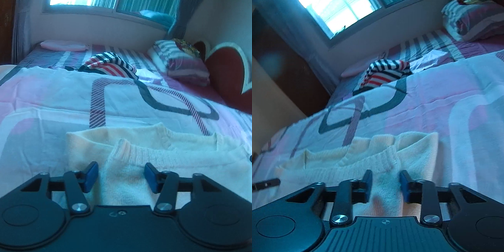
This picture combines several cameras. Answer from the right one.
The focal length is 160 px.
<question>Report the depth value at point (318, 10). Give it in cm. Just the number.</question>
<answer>153.6</answer>
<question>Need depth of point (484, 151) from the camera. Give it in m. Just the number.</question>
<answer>0.134</answer>
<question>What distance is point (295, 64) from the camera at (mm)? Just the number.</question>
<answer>1911</answer>
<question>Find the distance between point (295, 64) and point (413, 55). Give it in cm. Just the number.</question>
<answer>169.1</answer>
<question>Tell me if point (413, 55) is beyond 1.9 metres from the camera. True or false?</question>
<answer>False.</answer>
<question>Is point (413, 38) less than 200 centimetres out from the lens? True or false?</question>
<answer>True.</answer>
